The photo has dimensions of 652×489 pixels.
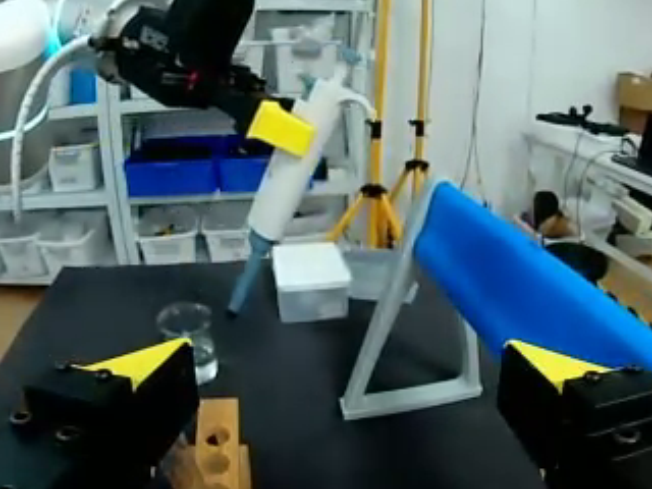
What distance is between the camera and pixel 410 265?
0.377 meters

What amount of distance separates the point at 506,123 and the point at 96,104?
2.387 metres

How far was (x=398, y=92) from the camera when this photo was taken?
7.571ft

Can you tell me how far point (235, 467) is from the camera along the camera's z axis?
29.6cm

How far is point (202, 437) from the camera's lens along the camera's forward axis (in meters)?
0.322

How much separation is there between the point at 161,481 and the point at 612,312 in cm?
40.8

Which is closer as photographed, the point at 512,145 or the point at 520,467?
the point at 520,467

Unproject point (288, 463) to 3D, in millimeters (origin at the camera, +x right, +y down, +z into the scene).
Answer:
(-40, 223, 395)

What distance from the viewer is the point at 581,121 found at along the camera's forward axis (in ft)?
6.471

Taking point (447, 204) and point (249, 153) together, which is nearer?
point (447, 204)

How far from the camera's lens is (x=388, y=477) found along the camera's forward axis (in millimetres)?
375

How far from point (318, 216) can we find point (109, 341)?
5.539ft

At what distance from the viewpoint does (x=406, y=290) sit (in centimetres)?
38.9

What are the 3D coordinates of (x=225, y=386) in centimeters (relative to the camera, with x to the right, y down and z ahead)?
(-12.4, 17.5, 49.8)

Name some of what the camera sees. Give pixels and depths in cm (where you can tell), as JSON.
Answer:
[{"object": "beaker", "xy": [186, 329]}, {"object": "tip box", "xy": [312, 282], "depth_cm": 60.3}]

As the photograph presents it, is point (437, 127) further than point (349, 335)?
Yes

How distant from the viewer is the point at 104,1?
0.919 ft

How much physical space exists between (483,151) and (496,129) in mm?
170
